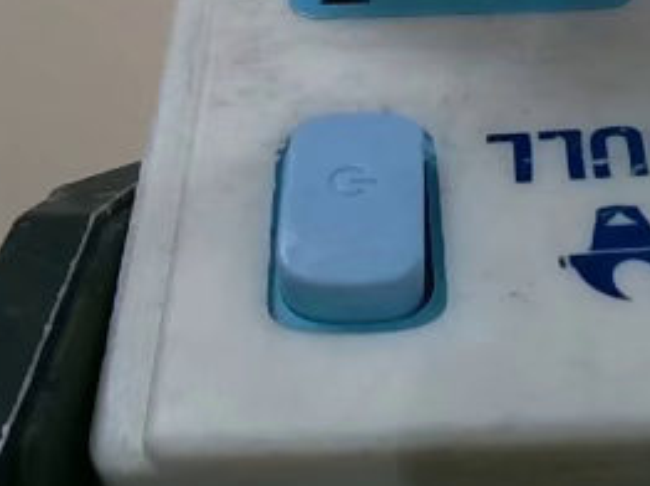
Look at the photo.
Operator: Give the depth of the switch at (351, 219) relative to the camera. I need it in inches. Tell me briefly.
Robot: The camera sees the switch at (351, 219) at a depth of 2.7in.
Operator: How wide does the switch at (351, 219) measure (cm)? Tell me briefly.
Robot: The real-world width of the switch at (351, 219) is close to 1.2cm.
